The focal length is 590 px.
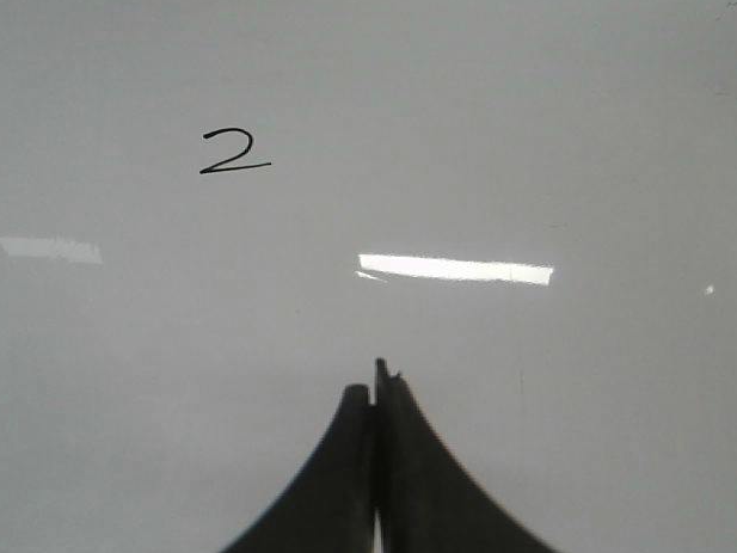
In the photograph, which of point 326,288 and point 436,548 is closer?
point 436,548

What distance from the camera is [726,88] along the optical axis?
1.174 ft

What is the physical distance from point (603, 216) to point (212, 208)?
0.798 ft

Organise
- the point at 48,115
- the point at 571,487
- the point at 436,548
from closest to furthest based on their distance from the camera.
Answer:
the point at 436,548 → the point at 571,487 → the point at 48,115

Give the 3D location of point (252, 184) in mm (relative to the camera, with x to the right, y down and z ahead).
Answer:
(-74, -59, 375)

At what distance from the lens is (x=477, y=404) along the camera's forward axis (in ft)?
1.170

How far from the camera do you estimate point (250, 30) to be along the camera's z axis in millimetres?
381

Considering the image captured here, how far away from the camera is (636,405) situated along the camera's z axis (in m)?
0.350

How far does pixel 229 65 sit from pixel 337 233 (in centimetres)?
13.1

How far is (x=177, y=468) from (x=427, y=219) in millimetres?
217

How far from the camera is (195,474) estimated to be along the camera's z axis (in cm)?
36.5

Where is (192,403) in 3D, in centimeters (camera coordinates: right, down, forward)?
(-10.9, 7.8, 36.7)

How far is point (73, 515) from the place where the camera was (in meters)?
0.368

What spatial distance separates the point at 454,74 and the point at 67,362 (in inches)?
11.96

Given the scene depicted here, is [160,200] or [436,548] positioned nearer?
[436,548]

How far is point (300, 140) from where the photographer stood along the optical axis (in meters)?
0.375

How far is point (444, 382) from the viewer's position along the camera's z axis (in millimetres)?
359

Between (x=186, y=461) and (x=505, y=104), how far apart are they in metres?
0.296

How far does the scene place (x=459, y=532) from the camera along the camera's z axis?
6.7cm

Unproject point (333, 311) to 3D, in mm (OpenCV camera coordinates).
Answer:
(-22, 22, 365)

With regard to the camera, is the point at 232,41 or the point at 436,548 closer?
the point at 436,548

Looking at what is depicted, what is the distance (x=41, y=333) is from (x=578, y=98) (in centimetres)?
36.8

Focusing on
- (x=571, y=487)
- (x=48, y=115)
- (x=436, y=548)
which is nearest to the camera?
(x=436, y=548)
